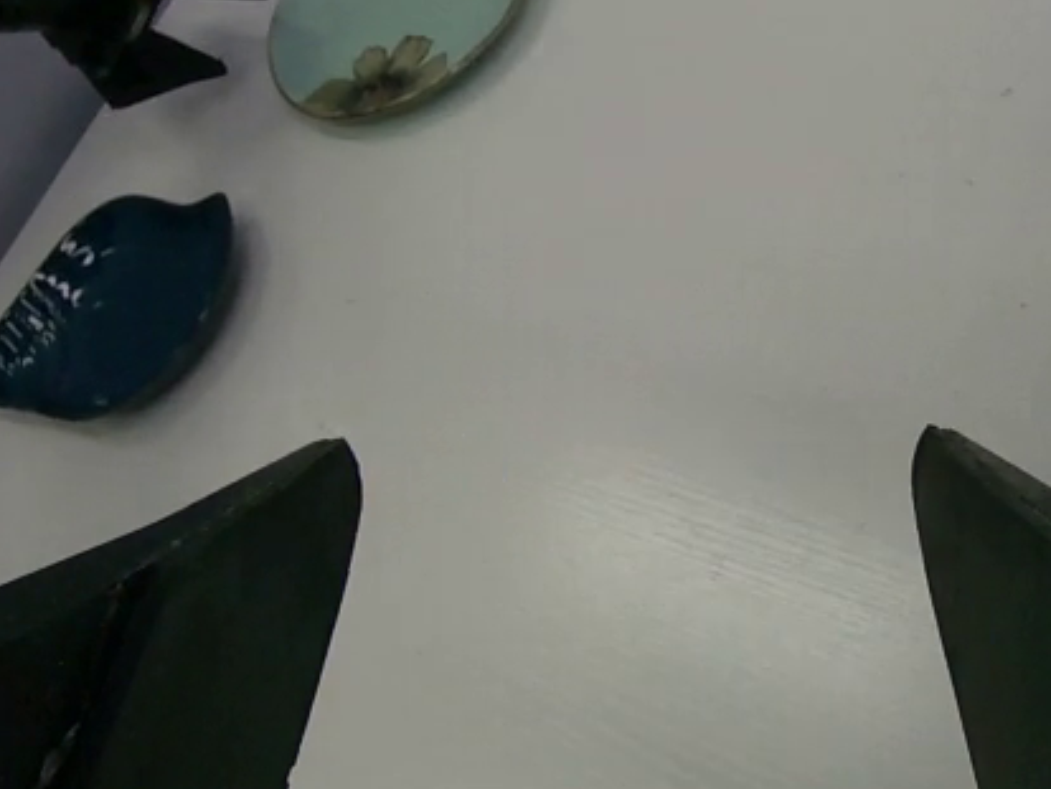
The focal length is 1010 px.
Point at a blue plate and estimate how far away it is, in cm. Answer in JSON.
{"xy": [120, 308], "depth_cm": 61.0}
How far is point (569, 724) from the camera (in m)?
0.417
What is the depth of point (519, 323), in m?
0.516
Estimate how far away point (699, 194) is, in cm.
50.8
